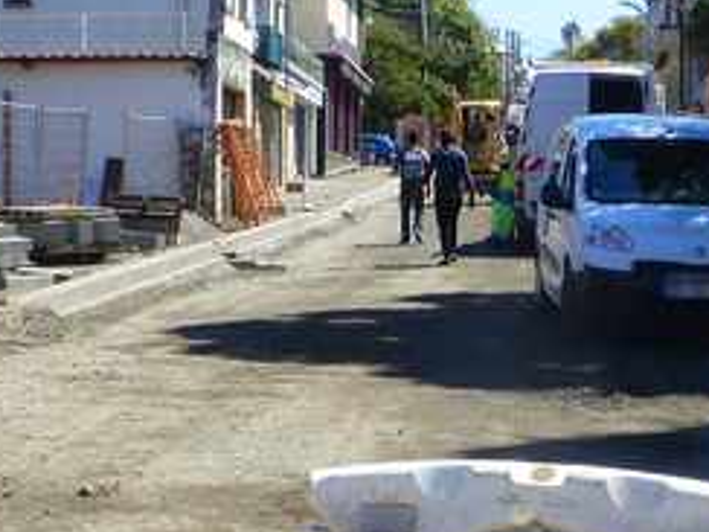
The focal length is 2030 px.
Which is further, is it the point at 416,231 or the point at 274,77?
the point at 274,77

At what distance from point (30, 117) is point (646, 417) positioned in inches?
912

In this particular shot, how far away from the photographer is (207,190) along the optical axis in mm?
33780

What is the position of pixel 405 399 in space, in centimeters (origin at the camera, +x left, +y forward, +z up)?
(-29, 1177, -77)

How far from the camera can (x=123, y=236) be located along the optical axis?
23430 millimetres

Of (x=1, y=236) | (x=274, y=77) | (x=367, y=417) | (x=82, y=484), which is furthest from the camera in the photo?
(x=274, y=77)

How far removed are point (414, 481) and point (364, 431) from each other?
679 centimetres

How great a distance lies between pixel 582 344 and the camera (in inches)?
585

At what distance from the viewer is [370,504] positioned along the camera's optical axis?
3713 millimetres

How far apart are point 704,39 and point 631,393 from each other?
5044 centimetres

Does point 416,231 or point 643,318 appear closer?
point 643,318

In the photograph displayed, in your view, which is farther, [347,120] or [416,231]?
[347,120]

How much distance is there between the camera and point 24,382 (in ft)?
40.7

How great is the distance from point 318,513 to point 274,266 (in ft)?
67.1

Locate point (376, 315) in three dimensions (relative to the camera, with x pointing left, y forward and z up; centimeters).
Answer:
(-18, 1730, -42)

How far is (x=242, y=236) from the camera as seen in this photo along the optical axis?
93.9 ft

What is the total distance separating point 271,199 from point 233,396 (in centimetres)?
2579

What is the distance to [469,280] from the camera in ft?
70.5

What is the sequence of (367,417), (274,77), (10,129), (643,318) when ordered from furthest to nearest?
1. (274,77)
2. (10,129)
3. (643,318)
4. (367,417)

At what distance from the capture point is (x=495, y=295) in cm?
1950

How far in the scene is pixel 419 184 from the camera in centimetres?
2806

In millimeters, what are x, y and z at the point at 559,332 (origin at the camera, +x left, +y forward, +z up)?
(-1573, 15685, -512)

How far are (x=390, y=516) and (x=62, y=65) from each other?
3505cm
